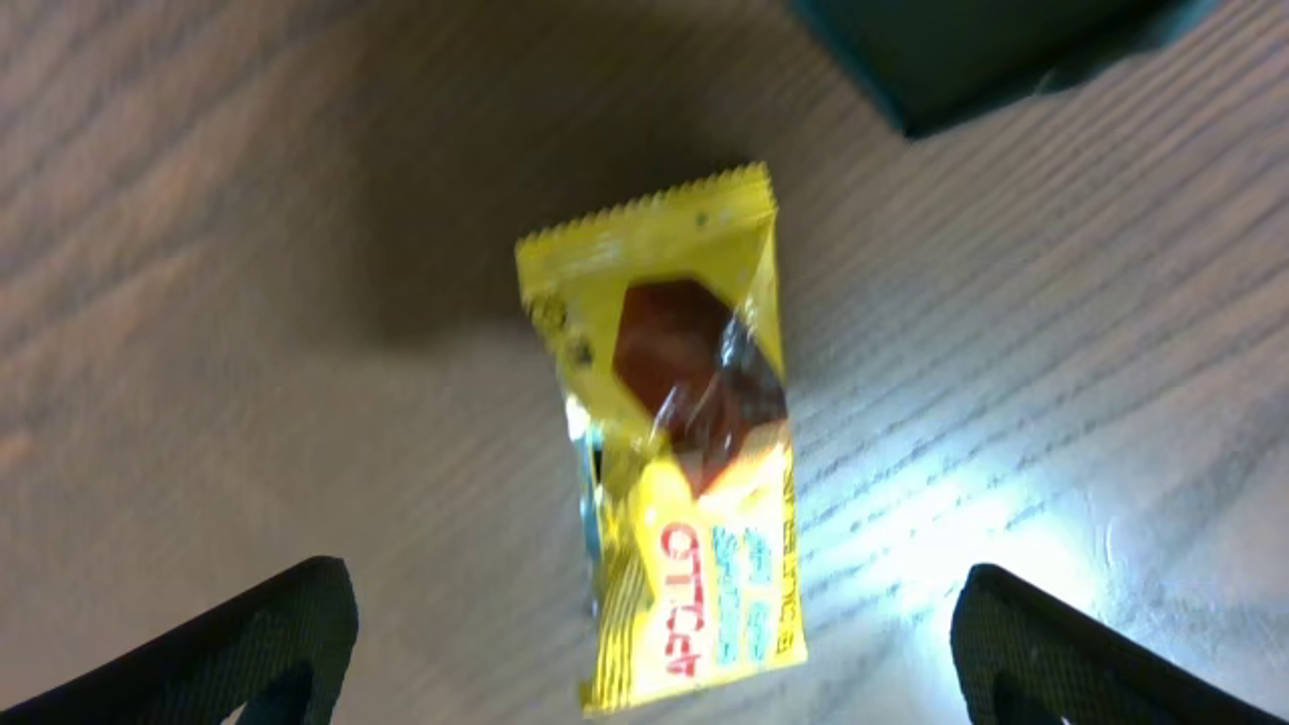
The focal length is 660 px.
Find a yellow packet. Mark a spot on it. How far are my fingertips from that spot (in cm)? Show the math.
Where the fingertips would meet: at (643, 595), depth ≈ 9.5 cm
Yellow packet: at (647, 278), depth ≈ 12.5 cm
Forward = object depth - fingertip depth = 12.5 - 9.5 = 3.0 cm
Right of the fingertips ≈ 0.0 cm
Down from the fingertips ≈ -5.0 cm
Total distance = sqrt(forward^2 + right^2 + down^2) = sqrt(3.0^2 + 0.0^2 + (-5.0)^2) = 5.8 cm
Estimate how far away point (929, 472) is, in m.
0.15
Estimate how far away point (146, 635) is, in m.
0.18
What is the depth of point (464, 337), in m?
0.16
